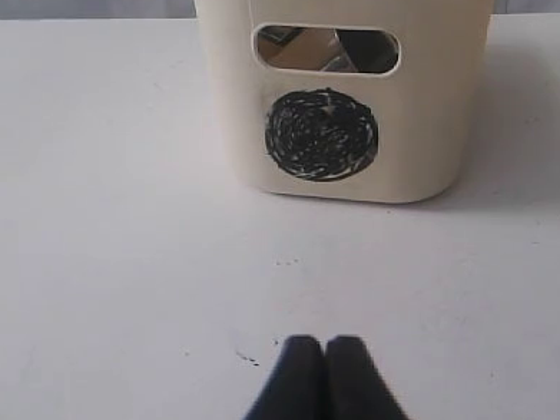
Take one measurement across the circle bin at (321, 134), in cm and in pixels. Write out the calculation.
Actual size ≈ 15.6 cm
Edge pixels: (204, 45), (484, 45)
Size in the image = 484 − 204 = 280 px
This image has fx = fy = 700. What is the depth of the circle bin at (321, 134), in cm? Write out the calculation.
Depth = focal length × actual size ÷ size in the image = 700 × 15.6 ÷ 280 = 39.0 cm
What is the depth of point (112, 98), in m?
0.57
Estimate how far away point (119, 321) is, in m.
0.36
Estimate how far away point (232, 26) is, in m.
0.37
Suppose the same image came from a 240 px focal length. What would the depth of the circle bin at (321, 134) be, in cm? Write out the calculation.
Depth = focal length × actual size ÷ size in the image = 240 × 15.6 ÷ 280 = 13.4 cm
